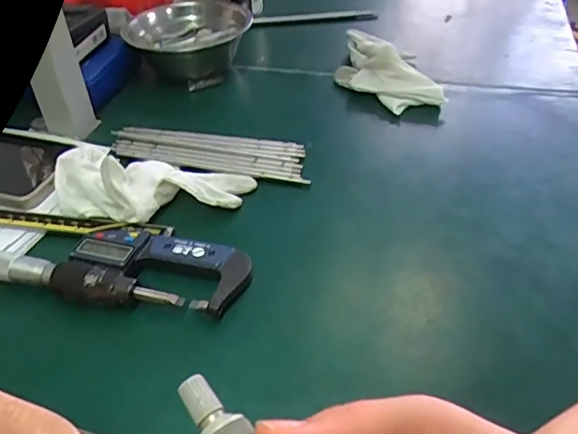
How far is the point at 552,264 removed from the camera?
0.328 m

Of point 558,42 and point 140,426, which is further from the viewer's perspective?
point 558,42

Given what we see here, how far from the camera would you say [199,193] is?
0.370m

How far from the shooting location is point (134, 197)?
1.185ft

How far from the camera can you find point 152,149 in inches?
16.69

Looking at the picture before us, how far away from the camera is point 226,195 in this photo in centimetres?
37.6

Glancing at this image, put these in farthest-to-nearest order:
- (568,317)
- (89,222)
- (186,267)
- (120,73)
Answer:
(120,73), (89,222), (186,267), (568,317)

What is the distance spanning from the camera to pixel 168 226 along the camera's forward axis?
36.0 centimetres

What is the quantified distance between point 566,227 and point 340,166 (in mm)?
162

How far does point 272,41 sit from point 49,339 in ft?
1.435

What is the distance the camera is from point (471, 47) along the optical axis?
515 mm

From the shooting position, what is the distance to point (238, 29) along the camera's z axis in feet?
1.706

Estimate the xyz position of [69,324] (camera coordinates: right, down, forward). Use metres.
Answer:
(-0.127, 0.062, 0.306)

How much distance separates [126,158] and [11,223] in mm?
98

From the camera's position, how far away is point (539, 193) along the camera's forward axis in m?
0.382

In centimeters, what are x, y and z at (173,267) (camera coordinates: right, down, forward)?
(-7.3, 3.2, 33.2)

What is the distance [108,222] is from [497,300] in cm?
25.8

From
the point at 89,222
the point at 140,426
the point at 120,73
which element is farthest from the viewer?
the point at 120,73

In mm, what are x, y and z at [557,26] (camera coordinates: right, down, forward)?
(280, -199, 555)

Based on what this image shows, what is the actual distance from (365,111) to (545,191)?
0.160m

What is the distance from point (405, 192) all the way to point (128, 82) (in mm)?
297

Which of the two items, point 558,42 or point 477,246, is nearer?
point 477,246

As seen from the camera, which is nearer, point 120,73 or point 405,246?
point 405,246
